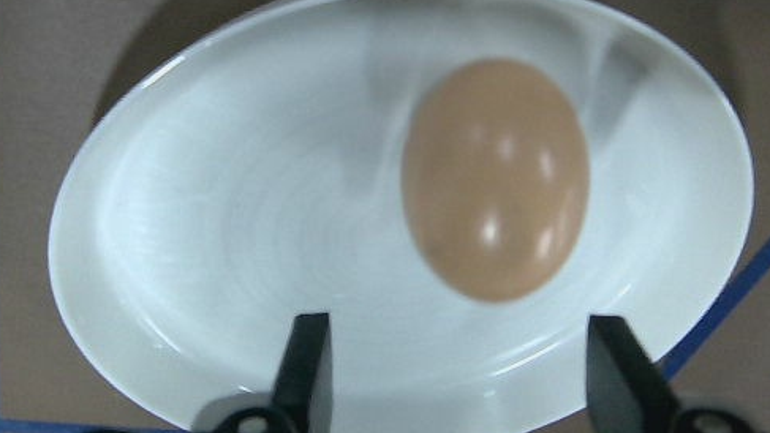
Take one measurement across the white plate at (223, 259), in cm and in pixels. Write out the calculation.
Real span ≈ 18.0 cm
Edge pixels: (49, 261), (753, 173)
Apparent span = √((753 - 49)² + (261 - 173)²) = 709 px
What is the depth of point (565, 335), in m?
0.249
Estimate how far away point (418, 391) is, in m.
0.260
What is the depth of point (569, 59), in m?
0.179
